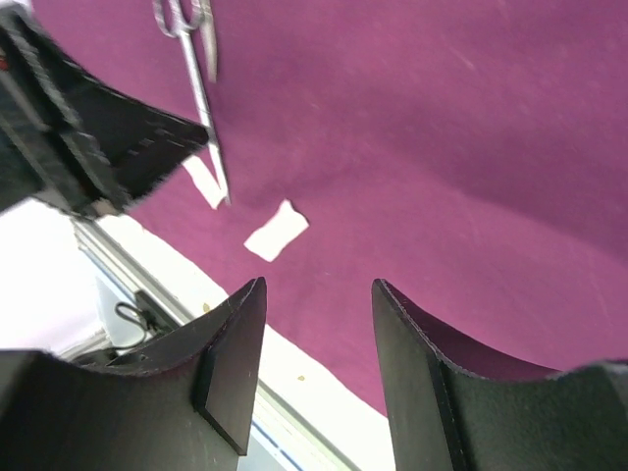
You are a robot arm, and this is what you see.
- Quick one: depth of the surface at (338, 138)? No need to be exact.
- It's about 0.22 m away.
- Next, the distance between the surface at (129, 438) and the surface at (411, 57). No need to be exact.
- Roughly 0.18 m in a straight line.
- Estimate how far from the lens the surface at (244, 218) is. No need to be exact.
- The camera is 0.31 m from the surface at (244, 218).
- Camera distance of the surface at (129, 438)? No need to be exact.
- About 0.05 m from the camera.
